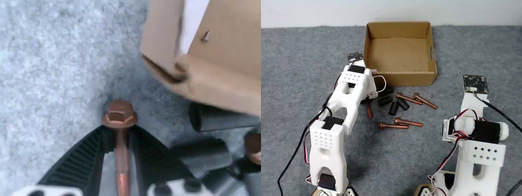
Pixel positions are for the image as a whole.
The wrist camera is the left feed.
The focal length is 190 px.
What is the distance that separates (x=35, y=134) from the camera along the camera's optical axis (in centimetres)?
11.7

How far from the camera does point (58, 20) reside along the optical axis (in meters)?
0.10

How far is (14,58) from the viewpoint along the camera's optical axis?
3.98 inches

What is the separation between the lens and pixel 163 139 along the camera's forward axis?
4.93 inches

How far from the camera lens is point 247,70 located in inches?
4.35

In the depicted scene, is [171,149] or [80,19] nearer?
[80,19]

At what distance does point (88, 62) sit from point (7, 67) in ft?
0.14

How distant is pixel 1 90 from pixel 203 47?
0.12m

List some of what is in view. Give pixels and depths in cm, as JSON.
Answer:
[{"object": "copper bolt", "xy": [119, 115], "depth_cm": 10.2}]

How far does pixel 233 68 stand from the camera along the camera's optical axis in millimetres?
109

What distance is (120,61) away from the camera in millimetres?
106

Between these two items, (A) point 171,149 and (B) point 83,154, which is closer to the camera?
(B) point 83,154

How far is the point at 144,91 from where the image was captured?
4.45 inches

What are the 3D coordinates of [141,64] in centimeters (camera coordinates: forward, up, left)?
(10.7, 1.9, -0.6)

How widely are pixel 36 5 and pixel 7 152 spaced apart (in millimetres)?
91

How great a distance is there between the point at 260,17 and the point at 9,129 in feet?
0.51

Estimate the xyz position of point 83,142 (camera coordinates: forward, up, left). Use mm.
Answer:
(104, -25, 26)
